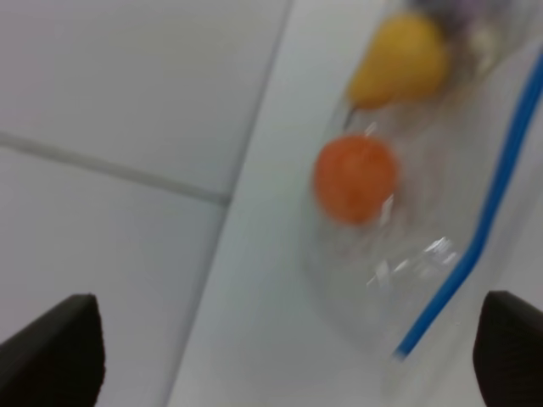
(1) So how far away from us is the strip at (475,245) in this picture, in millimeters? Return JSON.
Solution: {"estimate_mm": 405}
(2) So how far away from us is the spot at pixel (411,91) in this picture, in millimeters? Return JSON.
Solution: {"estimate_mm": 408}
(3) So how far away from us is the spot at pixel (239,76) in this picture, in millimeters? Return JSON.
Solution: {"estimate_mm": 552}
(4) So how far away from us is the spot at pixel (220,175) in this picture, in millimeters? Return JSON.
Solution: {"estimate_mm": 562}
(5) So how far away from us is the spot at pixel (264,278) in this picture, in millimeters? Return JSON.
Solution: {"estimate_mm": 538}
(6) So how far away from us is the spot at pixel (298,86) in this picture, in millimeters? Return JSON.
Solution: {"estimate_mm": 538}
